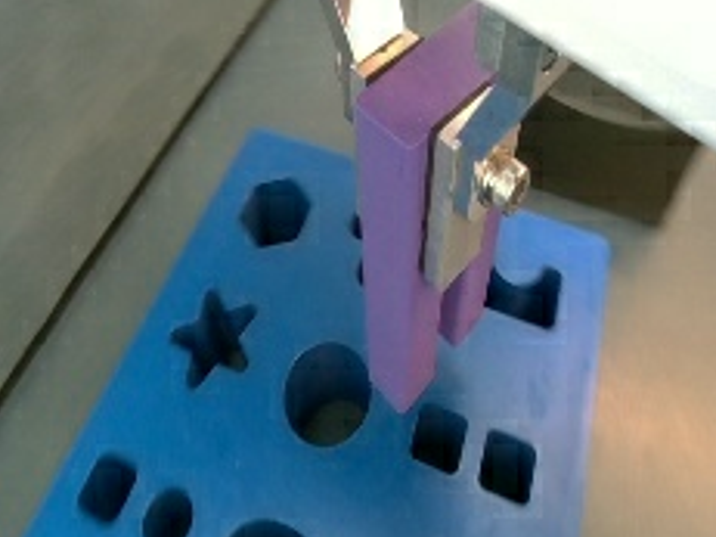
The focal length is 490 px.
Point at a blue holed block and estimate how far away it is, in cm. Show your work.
Location: (243, 426)
Edges: (113, 384), (577, 531)
Span in pixels = sqrt((577 - 113)**2 + (531 - 384)**2) = 487 px
Real span ~ 22.6 cm
Distance = focal length * real span / span in pixels = 490 * 22.6 / 487 = 22.7 cm
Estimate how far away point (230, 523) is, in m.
0.212
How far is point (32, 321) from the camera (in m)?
0.308
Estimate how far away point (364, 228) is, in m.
0.149
